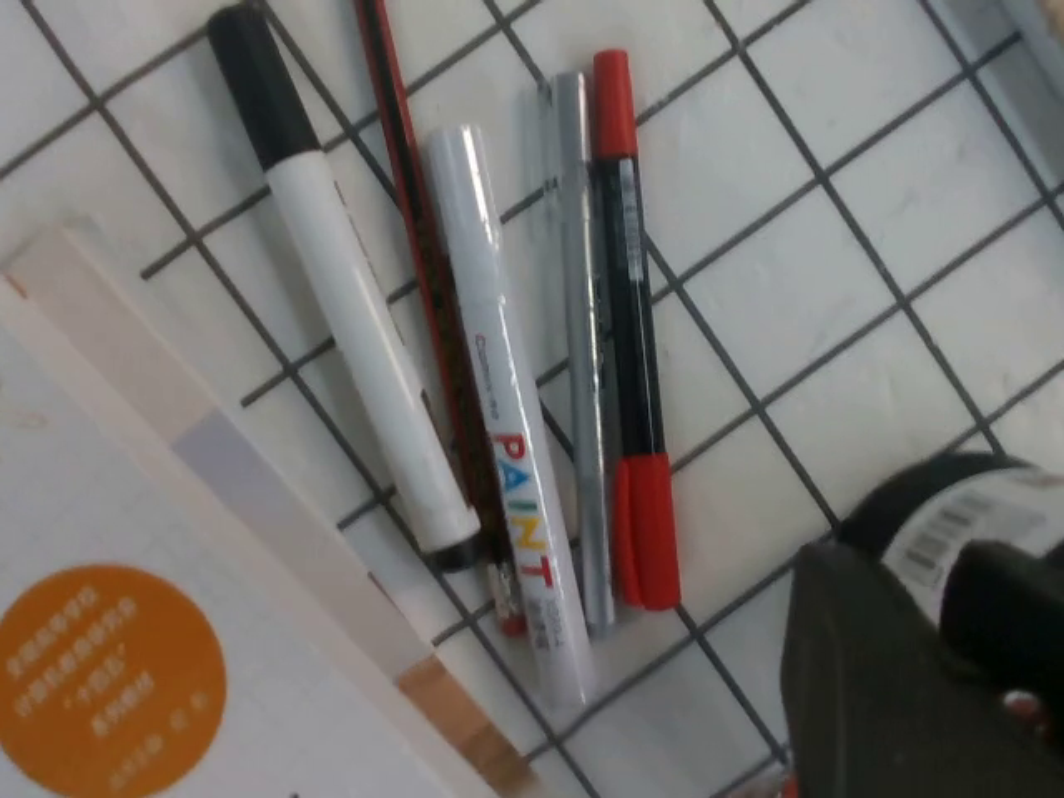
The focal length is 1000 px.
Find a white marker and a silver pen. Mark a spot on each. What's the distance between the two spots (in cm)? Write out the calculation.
White marker: pixel (358, 358), depth ≈ 24.8 cm
Silver pen: pixel (581, 364), depth ≈ 25.8 cm
Offset in the image plane ≈ 5.6 cm
Depth offset = 25.8 - 24.8 = 1.0 cm
Distance = √(offset in the image plane² + depth offset²) = √(5.6² + 1.0²) = 5.7 cm
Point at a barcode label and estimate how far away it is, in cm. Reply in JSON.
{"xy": [973, 507], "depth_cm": 22.6}
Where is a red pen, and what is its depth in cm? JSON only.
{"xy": [627, 351], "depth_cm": 25.6}
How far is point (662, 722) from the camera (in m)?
0.271
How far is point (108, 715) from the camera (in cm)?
21.8
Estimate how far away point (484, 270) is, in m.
0.250
